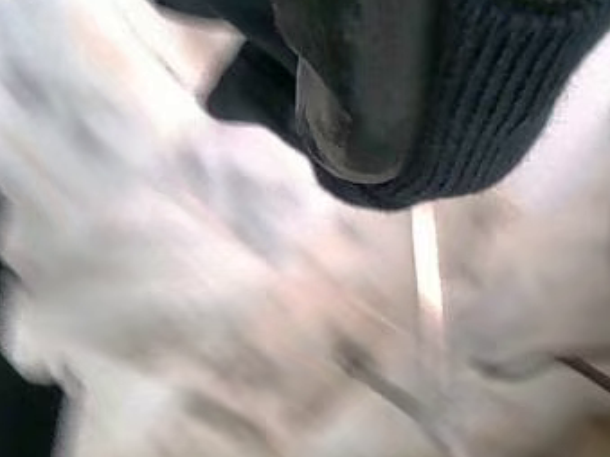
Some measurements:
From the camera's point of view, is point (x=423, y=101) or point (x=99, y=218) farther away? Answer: point (x=99, y=218)
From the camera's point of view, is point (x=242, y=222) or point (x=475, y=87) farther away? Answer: point (x=242, y=222)
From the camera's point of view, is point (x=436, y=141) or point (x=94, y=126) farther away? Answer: point (x=94, y=126)
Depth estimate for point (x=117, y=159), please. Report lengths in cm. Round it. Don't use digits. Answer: ninety-six centimetres
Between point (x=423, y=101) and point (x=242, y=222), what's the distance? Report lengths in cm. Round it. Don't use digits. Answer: one hundred centimetres
